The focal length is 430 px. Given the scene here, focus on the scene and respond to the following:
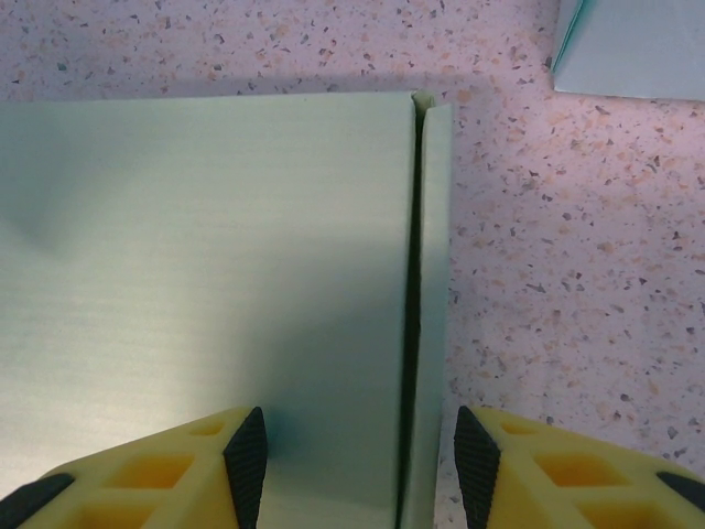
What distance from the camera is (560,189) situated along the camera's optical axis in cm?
12.6

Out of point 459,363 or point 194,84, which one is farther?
point 194,84

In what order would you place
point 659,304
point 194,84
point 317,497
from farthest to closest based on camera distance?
point 194,84, point 659,304, point 317,497

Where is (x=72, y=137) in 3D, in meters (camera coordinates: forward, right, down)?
(0.111, -0.073, -0.034)

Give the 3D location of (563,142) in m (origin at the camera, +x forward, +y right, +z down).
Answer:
(0.127, 0.062, -0.038)

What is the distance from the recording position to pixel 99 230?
0.347 feet

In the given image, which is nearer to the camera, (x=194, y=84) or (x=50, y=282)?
(x=50, y=282)

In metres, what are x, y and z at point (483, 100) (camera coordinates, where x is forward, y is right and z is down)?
(0.133, 0.040, -0.052)

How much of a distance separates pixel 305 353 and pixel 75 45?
6.06 inches

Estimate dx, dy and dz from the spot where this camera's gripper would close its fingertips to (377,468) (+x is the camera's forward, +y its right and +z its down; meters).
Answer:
(-0.004, 0.003, 0.007)

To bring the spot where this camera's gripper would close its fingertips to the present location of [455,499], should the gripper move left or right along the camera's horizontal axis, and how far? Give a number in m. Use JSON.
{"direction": "right", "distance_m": 0.028}

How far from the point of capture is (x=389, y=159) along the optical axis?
96 millimetres

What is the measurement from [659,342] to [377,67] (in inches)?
4.61

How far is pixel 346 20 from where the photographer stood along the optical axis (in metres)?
0.143

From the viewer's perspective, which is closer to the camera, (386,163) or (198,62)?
(386,163)

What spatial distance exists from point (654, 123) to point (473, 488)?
0.373 ft

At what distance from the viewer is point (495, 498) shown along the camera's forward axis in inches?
2.74

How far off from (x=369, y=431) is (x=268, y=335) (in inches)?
1.18

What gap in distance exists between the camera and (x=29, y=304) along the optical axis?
0.107 metres

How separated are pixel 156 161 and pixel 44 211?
33 mm

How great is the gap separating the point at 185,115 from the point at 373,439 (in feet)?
0.292

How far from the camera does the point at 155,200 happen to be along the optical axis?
0.104 m

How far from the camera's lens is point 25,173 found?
0.112m

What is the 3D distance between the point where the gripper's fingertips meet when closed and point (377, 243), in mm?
40

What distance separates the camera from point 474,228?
130 mm

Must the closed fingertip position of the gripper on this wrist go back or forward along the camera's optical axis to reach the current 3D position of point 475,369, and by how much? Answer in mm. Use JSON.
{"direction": "forward", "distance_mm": 33}

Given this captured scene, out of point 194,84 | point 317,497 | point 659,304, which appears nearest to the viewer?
point 317,497
